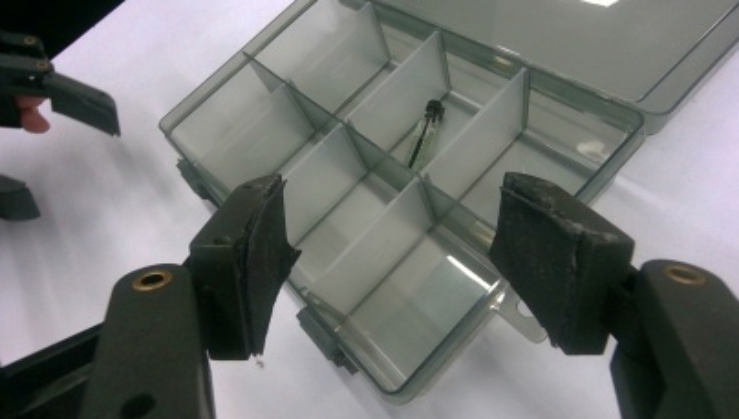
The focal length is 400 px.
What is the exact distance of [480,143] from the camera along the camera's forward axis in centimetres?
17.3

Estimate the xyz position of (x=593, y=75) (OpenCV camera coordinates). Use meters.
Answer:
(0.112, -0.067, 0.199)

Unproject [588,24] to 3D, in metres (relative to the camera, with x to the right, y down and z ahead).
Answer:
(0.117, -0.099, 0.214)

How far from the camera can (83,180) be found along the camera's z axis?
11.43 inches

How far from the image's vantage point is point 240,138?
205 mm

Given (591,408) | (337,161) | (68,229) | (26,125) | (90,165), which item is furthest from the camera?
(90,165)

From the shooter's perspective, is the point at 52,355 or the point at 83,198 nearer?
the point at 52,355

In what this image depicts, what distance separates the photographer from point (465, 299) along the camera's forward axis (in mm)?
169

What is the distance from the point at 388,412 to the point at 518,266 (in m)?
0.096

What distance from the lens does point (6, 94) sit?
0.707 feet

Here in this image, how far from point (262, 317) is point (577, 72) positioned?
0.198 meters

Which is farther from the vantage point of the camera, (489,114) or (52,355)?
(489,114)

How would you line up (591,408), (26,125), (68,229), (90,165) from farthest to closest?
(90,165) > (68,229) > (26,125) > (591,408)

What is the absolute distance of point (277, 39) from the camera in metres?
0.236

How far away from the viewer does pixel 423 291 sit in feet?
0.575

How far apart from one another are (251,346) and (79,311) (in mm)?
217

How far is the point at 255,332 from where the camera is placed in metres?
0.079

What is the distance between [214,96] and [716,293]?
0.235 meters

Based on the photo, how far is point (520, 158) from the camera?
19.1 centimetres

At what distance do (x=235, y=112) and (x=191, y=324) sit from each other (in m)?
0.206

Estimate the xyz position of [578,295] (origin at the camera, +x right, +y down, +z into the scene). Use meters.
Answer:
(0.040, 0.016, 0.076)

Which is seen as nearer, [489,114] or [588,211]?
[588,211]

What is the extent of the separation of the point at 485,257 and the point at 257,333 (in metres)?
0.117
